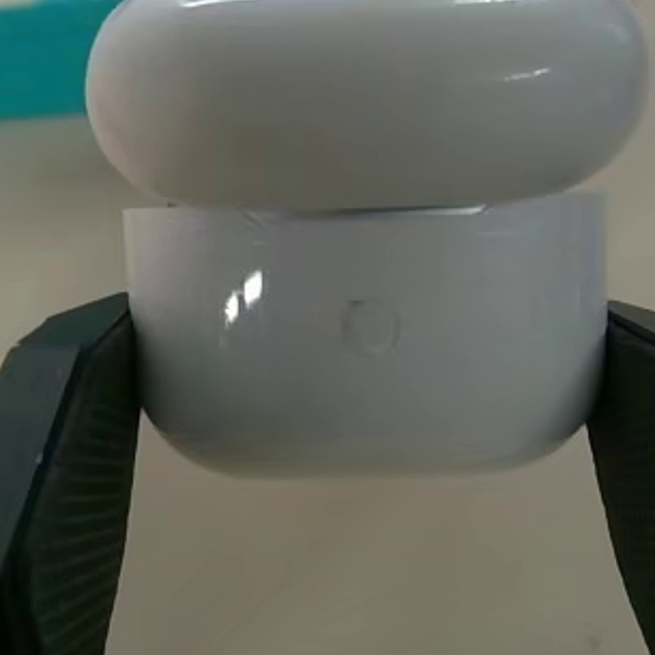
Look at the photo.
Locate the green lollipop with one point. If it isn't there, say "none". none
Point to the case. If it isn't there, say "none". [370, 254]
